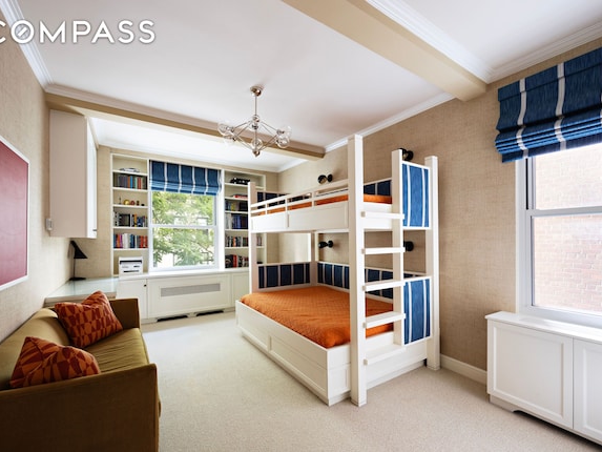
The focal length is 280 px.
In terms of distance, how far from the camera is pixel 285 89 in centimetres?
265

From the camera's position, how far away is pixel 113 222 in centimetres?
429

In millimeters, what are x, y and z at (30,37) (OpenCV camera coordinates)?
(-1786, -1247, 1875)

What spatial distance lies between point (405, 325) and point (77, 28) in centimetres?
325

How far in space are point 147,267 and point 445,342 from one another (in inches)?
169

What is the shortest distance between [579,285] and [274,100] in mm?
2939

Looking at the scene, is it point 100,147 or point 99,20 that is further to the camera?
point 100,147

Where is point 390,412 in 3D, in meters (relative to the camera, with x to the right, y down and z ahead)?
(0.65, 1.35, 2.06)

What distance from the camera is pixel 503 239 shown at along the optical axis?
236 cm

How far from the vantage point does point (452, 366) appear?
8.78ft

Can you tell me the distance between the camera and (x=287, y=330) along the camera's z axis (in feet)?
8.57

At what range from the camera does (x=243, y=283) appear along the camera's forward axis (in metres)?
4.92

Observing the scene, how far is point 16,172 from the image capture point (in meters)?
1.77

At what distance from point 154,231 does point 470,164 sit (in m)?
4.48

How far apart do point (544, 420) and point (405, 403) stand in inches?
35.3

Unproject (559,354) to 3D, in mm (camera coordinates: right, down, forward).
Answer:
(1657, 826, 1827)

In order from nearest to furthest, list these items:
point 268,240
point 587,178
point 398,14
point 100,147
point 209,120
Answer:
point 398,14 < point 587,178 < point 209,120 < point 100,147 < point 268,240

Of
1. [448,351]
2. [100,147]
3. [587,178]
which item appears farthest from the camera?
[100,147]

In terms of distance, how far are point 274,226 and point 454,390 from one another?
228 centimetres

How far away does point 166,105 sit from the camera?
9.67 ft

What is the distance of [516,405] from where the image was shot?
79.1 inches

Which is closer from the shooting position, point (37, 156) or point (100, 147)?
point (37, 156)

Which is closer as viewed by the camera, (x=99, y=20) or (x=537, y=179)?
(x=99, y=20)
